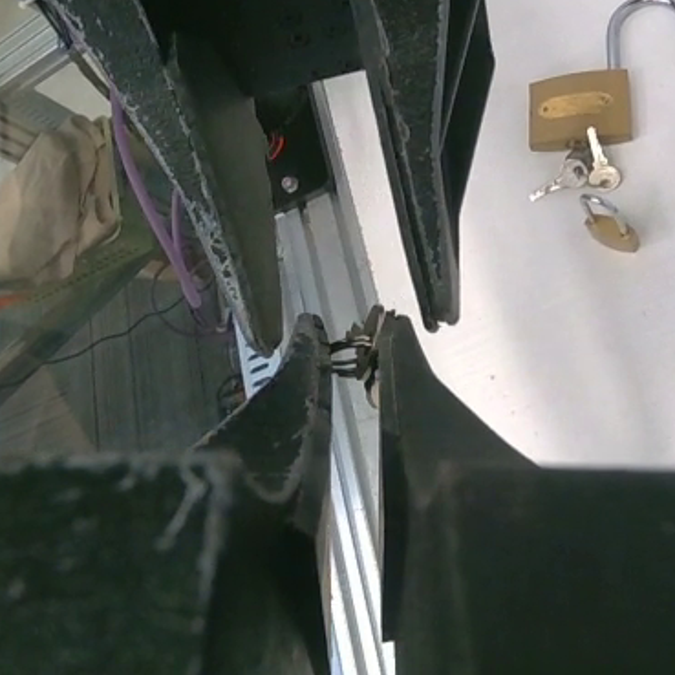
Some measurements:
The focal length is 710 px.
> On which side of the gripper's jaws does the brass padlock @ <578, 112> appear in the photo, left or right?
Right
> Toward which side of the photo does the tiny brass lock @ <611, 229> have to be moved to sit in line with the gripper?
Left
> To bring the tiny brass lock @ <611, 229> over to the brass padlock @ <578, 112>, does the robot need to move it down or up in the image?
Up
